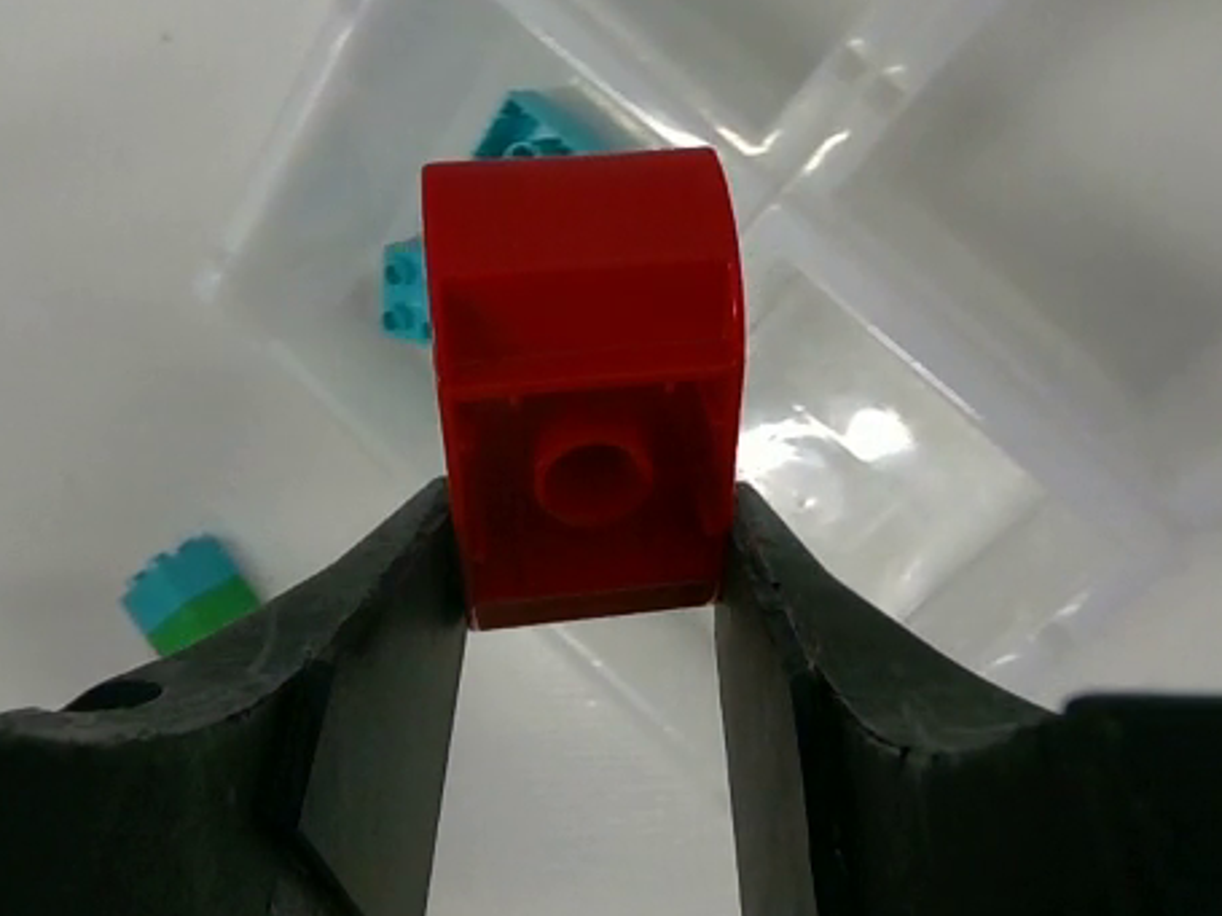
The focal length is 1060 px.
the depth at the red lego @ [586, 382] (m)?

0.106 m.

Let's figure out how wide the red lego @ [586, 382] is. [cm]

3.1 cm.

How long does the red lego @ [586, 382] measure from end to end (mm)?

55 mm.

